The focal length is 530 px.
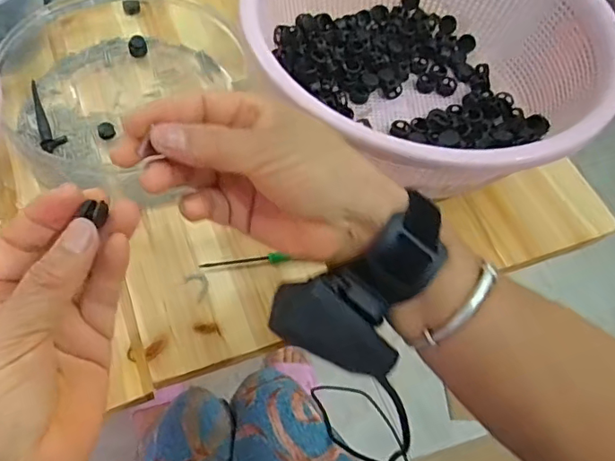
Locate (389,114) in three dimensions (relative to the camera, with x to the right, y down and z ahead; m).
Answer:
(0.071, -0.102, 0.475)

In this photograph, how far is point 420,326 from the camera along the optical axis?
28.4 centimetres

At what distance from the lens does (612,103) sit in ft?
1.257

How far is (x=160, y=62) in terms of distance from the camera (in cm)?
48.4

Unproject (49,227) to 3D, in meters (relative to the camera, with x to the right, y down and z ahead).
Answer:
(-0.121, -0.002, 0.241)

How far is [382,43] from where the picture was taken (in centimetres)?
50.4

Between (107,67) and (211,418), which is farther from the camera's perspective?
(211,418)

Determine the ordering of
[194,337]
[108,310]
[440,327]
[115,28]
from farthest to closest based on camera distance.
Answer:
1. [115,28]
2. [194,337]
3. [440,327]
4. [108,310]

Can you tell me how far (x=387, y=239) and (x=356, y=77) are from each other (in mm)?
260

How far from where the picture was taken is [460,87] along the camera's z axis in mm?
503

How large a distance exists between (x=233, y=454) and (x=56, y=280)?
420 millimetres

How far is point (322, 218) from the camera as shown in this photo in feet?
0.866

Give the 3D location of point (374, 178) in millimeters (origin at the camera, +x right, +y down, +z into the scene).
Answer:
(32, -26, 266)

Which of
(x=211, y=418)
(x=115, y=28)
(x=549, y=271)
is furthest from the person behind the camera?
(x=549, y=271)

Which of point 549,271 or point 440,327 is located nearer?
point 440,327

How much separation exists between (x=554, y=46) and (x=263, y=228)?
0.316 metres

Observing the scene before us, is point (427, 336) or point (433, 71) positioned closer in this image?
point (427, 336)

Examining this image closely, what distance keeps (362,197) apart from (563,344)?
125mm

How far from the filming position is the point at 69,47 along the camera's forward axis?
1.567 ft

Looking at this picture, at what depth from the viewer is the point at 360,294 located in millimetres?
276

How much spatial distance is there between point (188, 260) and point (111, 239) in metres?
0.142

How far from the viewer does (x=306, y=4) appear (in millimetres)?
511

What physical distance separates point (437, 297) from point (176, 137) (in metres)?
0.152
